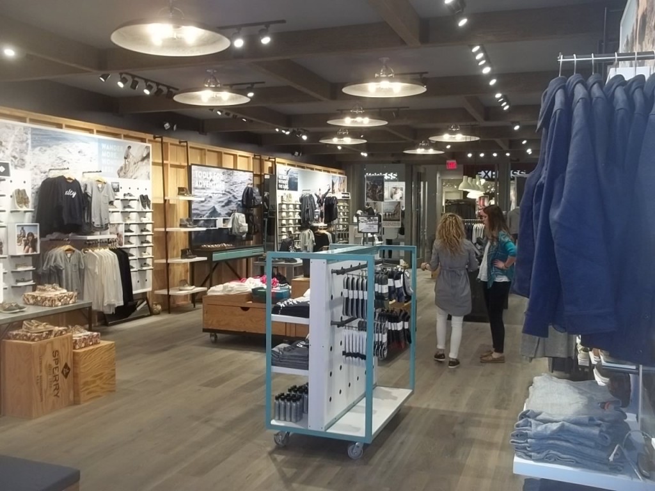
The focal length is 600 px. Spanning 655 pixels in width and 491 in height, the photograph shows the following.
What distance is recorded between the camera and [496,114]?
404 inches

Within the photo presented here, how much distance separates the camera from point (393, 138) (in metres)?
13.0

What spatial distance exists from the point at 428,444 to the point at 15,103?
6.32m

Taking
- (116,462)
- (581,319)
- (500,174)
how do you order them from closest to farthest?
(581,319), (116,462), (500,174)

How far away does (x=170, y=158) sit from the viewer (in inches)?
396

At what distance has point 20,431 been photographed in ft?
14.4

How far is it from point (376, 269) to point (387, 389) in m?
1.16

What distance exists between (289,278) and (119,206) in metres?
3.92

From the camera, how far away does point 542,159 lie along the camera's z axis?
174 cm

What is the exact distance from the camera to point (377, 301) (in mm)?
4195

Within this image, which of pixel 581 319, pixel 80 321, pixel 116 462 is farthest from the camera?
pixel 80 321

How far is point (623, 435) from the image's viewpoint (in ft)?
5.94

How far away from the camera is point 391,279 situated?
169 inches

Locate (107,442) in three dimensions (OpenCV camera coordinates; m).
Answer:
(-1.53, 1.37, 4.20)

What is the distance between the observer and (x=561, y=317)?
1644mm

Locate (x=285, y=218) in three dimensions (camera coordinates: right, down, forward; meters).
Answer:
(-0.92, -0.60, 13.23)

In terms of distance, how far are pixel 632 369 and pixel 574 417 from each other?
240 mm

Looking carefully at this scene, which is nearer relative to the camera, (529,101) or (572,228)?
(572,228)

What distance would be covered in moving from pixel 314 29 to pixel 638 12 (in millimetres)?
3669

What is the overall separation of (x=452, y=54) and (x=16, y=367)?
5.31 meters

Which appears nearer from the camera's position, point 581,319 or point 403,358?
point 581,319

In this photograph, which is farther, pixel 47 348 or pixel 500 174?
pixel 500 174

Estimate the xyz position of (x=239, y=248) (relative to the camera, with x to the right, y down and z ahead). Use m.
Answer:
(-1.66, 0.05, 11.39)
